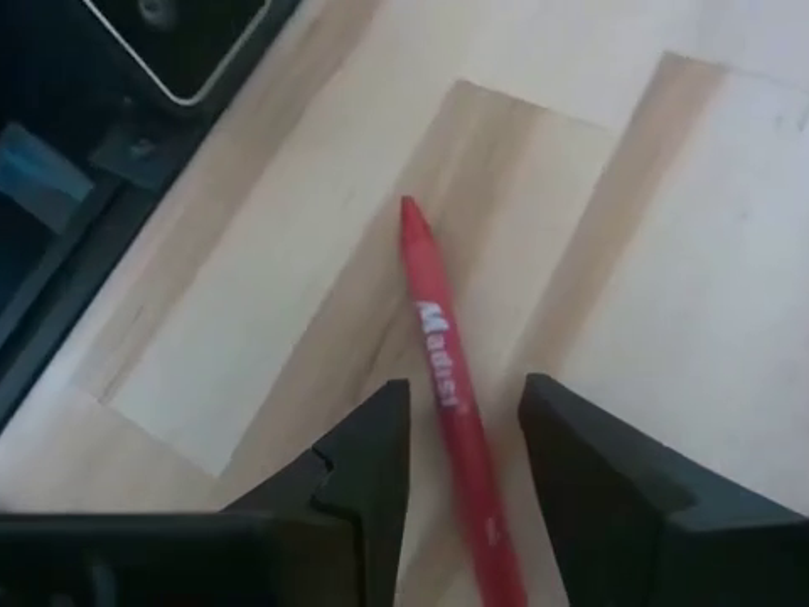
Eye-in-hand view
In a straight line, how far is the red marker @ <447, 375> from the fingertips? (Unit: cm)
0.7 cm
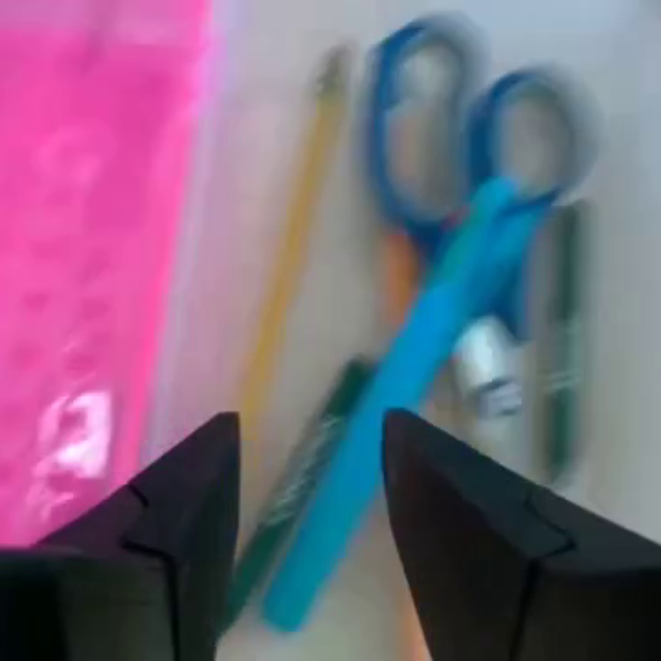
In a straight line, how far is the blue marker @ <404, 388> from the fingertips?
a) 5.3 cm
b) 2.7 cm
a) 5.3 cm
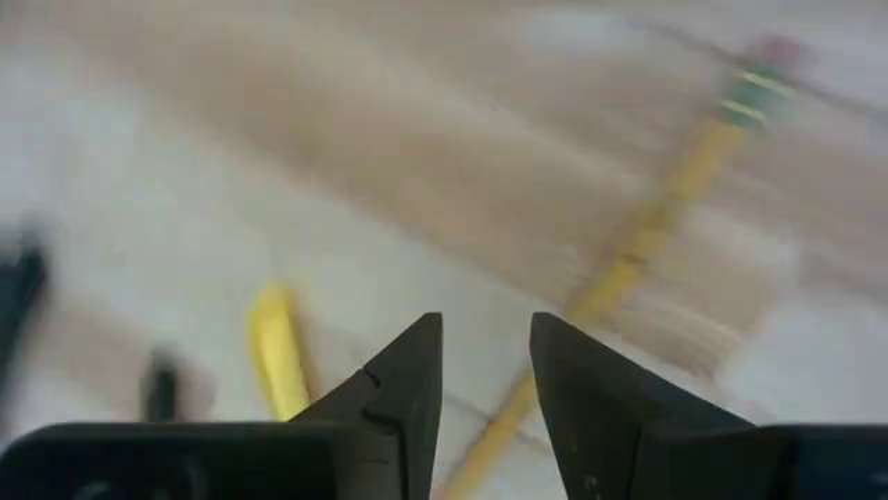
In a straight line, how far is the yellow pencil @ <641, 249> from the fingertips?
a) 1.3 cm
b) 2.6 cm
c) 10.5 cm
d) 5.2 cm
d) 5.2 cm
